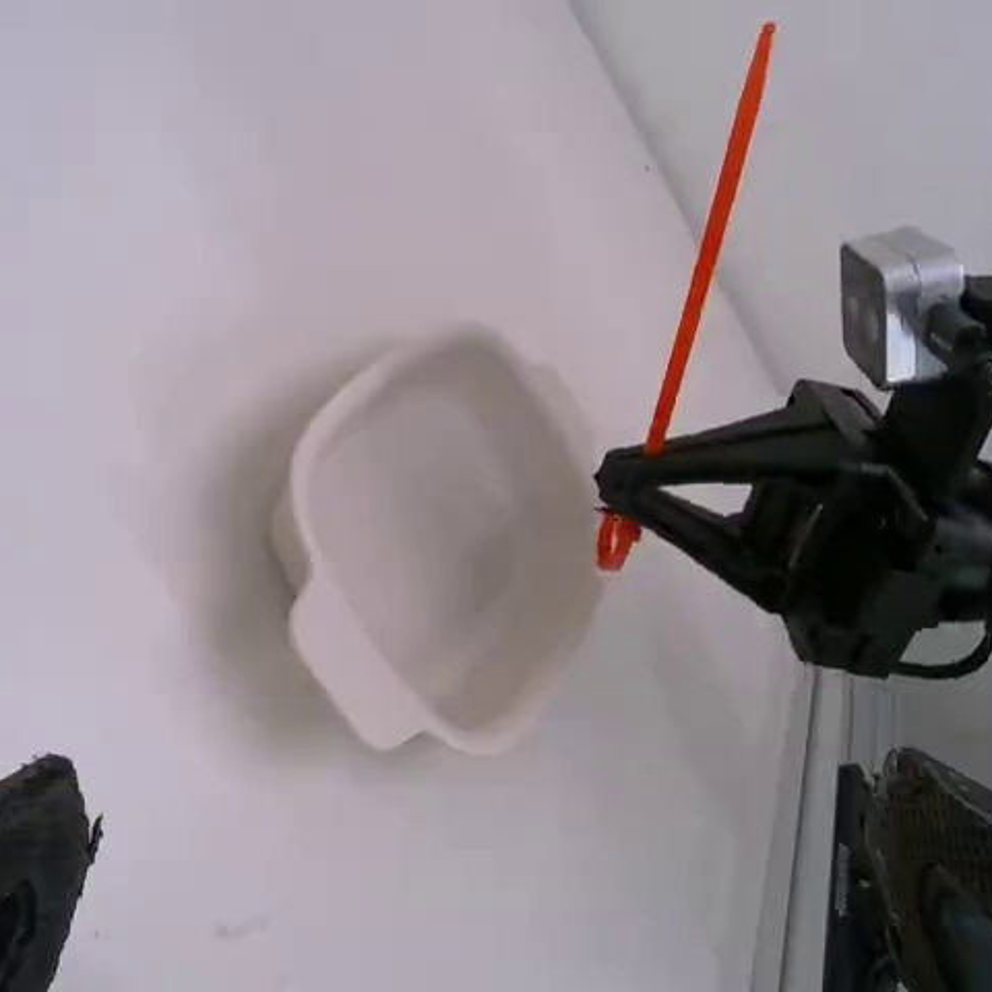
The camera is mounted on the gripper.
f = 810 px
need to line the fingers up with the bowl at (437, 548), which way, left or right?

left

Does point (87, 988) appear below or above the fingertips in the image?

below

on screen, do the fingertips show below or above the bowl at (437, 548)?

below

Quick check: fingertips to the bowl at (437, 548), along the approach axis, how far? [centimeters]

25

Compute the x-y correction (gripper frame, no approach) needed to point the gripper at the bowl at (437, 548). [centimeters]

left 2, down 11

